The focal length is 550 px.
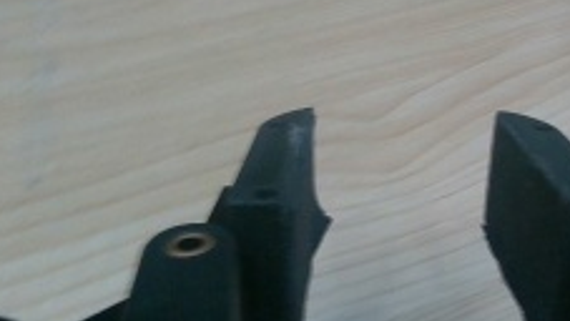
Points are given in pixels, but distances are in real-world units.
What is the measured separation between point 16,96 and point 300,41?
0.12 meters

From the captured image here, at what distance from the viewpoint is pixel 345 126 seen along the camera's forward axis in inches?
7.69

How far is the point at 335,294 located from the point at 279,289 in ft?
0.26

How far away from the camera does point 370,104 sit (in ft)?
0.66

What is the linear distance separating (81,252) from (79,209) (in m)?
0.02

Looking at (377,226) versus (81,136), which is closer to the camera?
(377,226)

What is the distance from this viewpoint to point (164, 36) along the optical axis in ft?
0.82

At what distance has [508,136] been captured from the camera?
0.09 metres

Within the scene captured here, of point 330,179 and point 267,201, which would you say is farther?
point 330,179

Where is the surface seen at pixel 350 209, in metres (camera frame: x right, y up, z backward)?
(0.021, -0.015, -0.172)

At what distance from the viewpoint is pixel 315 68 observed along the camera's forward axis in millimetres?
219

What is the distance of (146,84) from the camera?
0.23m

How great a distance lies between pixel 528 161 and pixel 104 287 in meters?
0.13

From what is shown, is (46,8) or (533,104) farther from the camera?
(46,8)

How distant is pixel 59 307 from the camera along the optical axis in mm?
167

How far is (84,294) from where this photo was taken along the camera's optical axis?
16.8cm

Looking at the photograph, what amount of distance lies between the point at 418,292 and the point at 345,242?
0.088 ft

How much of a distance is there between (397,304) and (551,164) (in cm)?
8.1

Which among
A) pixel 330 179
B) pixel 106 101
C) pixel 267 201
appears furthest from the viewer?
pixel 106 101

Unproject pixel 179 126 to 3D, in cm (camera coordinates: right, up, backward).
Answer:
(-3.8, 1.3, -20.9)

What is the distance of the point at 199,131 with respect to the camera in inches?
8.07

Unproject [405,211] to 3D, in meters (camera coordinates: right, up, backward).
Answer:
(0.038, -0.016, -0.167)

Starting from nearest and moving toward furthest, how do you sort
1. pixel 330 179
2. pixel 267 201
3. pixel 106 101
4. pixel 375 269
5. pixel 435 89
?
pixel 267 201
pixel 375 269
pixel 330 179
pixel 435 89
pixel 106 101
